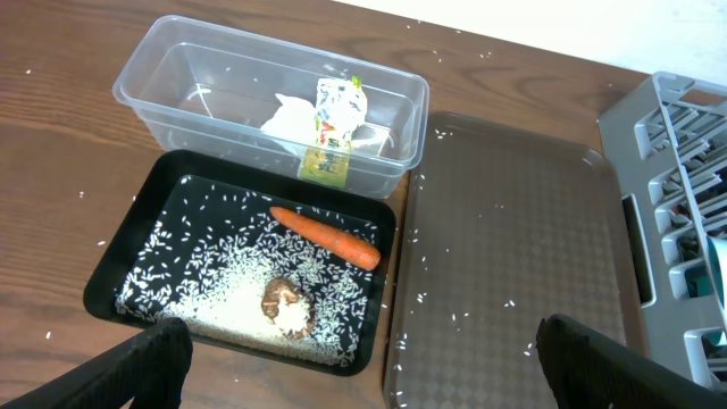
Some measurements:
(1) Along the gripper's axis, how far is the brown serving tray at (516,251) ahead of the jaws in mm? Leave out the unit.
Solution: 317
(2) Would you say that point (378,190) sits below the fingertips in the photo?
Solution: no
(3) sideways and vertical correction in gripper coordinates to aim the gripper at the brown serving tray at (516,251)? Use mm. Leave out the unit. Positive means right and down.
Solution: (+187, +182)
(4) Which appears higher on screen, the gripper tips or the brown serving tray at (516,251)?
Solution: the brown serving tray at (516,251)
